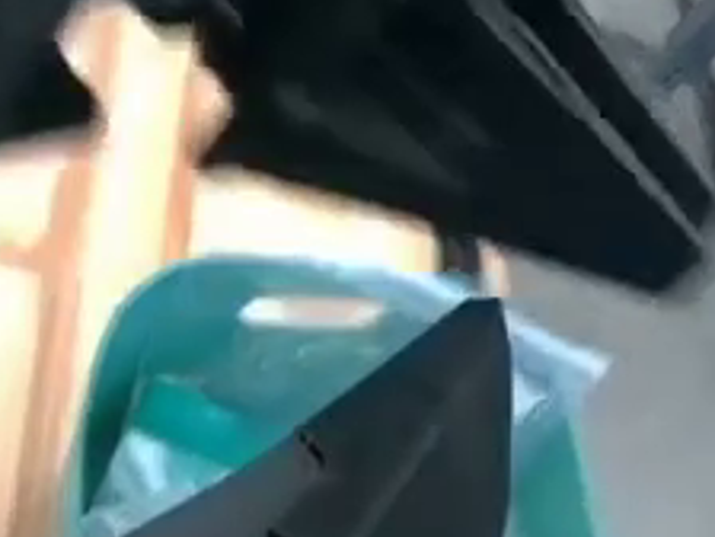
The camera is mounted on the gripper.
Of the two, point (43, 282) and point (713, 167), the one nearest the camera is point (43, 282).
Between point (691, 477) and point (52, 177), the object deeper in the scene is point (691, 477).
The camera is separated from point (292, 113) by 0.17 m.
The range from the camera to point (665, 529) is 1.52 m.
The distance from the camera to point (643, 401) is 1.62 m.
